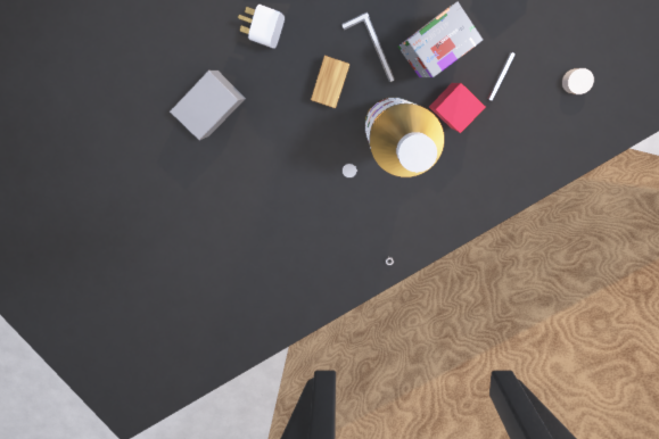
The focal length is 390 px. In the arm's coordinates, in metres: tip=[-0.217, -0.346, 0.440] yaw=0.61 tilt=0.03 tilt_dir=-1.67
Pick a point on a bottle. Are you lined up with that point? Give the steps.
Bottle: at (398, 127)
Going straight down, the gripper lands at: (362, 139)
Gap right in the picture ≈ 0.026 m
Gap up in the picture ≈ 0.035 m
Picture right, in the arm's axes = (cos(yaw), sin(yaw)) = (cos(0.61), sin(0.61)) = (0.820, 0.573)
Picture up, in the arm's axes = (-sin(yaw), cos(yaw)) = (-0.573, 0.820)
Move = gap right × picture right + gap up × picture up = 0.026 × (0.820, 0.573) + 0.035 × (-0.573, 0.820) = (0.001, 0.044) m
Target = tip + move = (-0.217, -0.346) + (0.001, 0.044) = (-0.216, -0.302) m
Length of the move = √(0.001² + 0.044²) = 0.044 m
Lined up (within 0.02 m)? 0.044 ≥ 0.02, so no
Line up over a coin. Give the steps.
Coin: at (348, 170)
Going straight down, the gripper lands at: (362, 139)
Gap right in the picture ≈ -0.018 m
Gap up in the picture ≈ -0.040 m
Picture right, in the arm's axes = (cos(yaw), sin(yaw)) = (cos(0.61), sin(0.61)) = (0.820, 0.573)
Picture up, in the arm's axes = (-sin(yaw), cos(yaw)) = (-0.573, 0.820)
Move = gap right × picture right + gap up × picture up = -0.018 × (0.820, 0.573) + (-0.040) × (-0.573, 0.820) = (0.008, -0.043) m
Target = tip + move = (-0.217, -0.346) + (0.008, -0.043) = (-0.209, -0.389) m
Length of the move = √(0.008² + (-0.043)²) = 0.044 m
Lined up before the move (within 0.02 m)? 0.044 ≥ 0.02, so no
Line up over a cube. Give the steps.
Cube: at (456, 106)
Going straight down, the gripper lands at: (362, 139)
Gap right in the picture ≈ 0.107 m
Gap up in the picture ≈ 0.045 m
Picture right, in the arm's axes = (cos(yaw), sin(yaw)) = (cos(0.61), sin(0.61)) = (0.820, 0.573)
Picture up, in the arm's axes = (-sin(yaw), cos(yaw)) = (-0.573, 0.820)
Move = gap right × picture right + gap up × picture up = 0.107 × (0.820, 0.573) + 0.045 × (-0.573, 0.820) = (0.062, 0.098) m
Target = tip + move = (-0.217, -0.346) + (0.062, 0.098) = (-0.155, -0.248) m
Length of the move = √(0.062² + 0.098²) = 0.116 m
Lined up before the move (within 0.02 m)? 0.116 ≥ 0.02, so no
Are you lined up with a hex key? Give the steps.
Hex key: at (373, 39)
Going straight down, the gripper lands at: (362, 139)
Gap right in the picture ≈ 0.012 m
Gap up in the picture ≈ 0.122 m
Picture right, in the arm's axes = (cos(yaw), sin(yaw)) = (cos(0.61), sin(0.61)) = (0.820, 0.573)
Picture up, in the arm's axes = (-sin(yaw), cos(yaw)) = (-0.573, 0.820)
Move = gap right × picture right + gap up × picture up = 0.012 × (0.820, 0.573) + 0.122 × (-0.573, 0.820) = (-0.060, 0.107) m
Target = tip + move = (-0.217, -0.346) + (-0.060, 0.107) = (-0.277, -0.239) m
Length of the move = √((-0.060)² + 0.107²) = 0.123 m
Lined up (within 0.02 m)? 0.123 ≥ 0.02, so no
